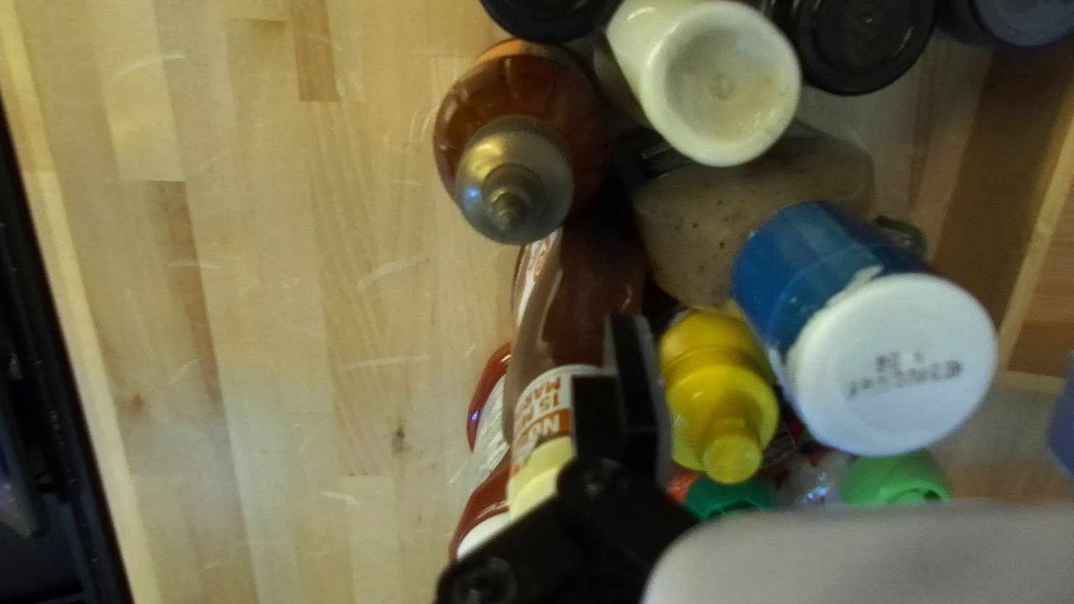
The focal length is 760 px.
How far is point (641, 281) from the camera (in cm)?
25.1
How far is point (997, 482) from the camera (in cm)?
42.6
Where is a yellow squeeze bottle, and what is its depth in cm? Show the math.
Pixel: (714, 378)
Endpoints: (708, 309), (734, 484)
Size in pixels = sqrt((734 - 708)^2 + (484 - 309)^2) = 177 px
Physical size ≈ 6.0 cm
Depth = focal length * physical size / size in pixels = 760 * 6.0 / 177 = 25.8 cm
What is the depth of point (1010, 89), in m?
0.317
